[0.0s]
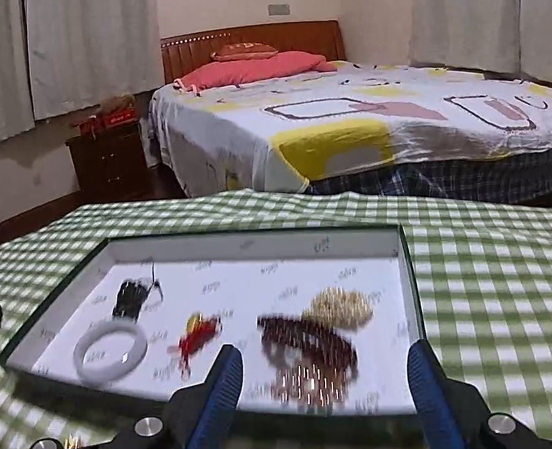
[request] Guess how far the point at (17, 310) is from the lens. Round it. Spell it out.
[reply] Thirty-five centimetres.
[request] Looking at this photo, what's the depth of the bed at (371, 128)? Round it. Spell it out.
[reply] Sixty-one centimetres.
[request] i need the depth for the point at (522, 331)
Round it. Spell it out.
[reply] Twenty-three centimetres.
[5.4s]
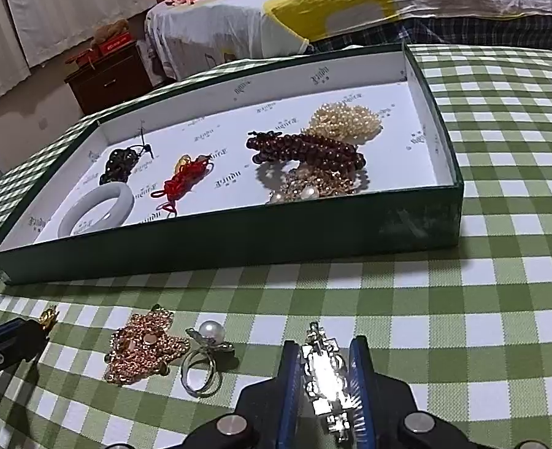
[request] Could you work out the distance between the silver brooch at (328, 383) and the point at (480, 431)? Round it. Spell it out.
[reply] Five centimetres.
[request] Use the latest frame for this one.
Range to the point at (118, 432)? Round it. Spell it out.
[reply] Thirteen centimetres.
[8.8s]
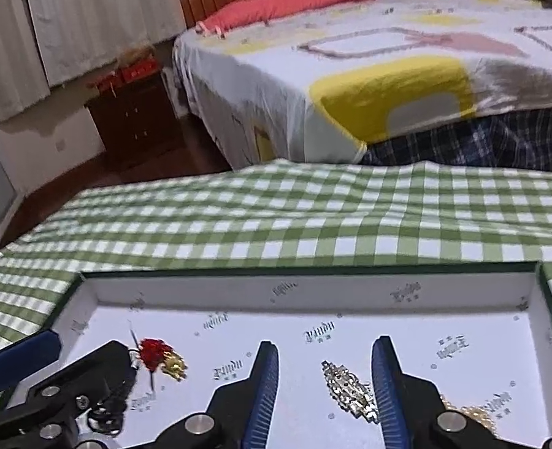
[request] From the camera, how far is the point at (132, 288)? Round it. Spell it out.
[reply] Twenty-six centimetres.
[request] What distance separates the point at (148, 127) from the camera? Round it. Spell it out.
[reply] One hundred ninety-five centimetres.
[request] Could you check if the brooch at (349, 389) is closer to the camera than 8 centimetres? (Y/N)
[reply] N.
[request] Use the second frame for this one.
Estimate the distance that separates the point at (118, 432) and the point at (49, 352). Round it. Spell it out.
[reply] Eight centimetres.
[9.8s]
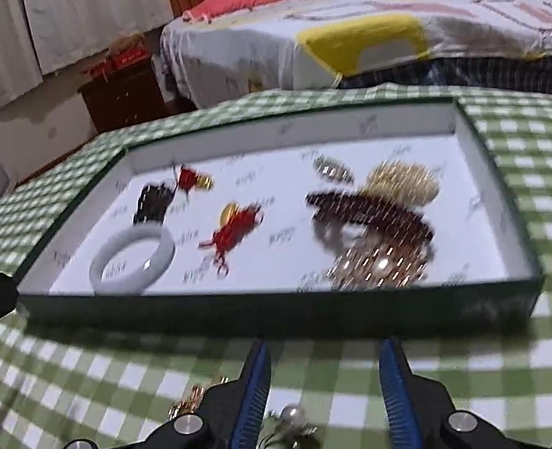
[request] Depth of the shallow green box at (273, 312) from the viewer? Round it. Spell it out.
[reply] Sixteen centimetres.
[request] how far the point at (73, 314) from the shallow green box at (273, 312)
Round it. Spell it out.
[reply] Thirteen centimetres.
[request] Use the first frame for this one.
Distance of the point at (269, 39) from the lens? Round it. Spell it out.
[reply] Two hundred forty-five centimetres.
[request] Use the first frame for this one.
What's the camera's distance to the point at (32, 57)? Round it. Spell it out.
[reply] One hundred seventy-seven centimetres.
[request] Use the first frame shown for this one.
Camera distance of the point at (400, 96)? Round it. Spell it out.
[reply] Ninety-four centimetres.
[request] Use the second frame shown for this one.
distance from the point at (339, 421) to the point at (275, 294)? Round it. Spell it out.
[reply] Seven centimetres.
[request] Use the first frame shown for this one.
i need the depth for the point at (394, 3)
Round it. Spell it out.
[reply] Two hundred two centimetres.
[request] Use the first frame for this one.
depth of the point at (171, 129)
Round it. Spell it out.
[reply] One hundred fifty-two centimetres.
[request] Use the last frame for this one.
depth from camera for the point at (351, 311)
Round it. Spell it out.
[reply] Fifteen centimetres.
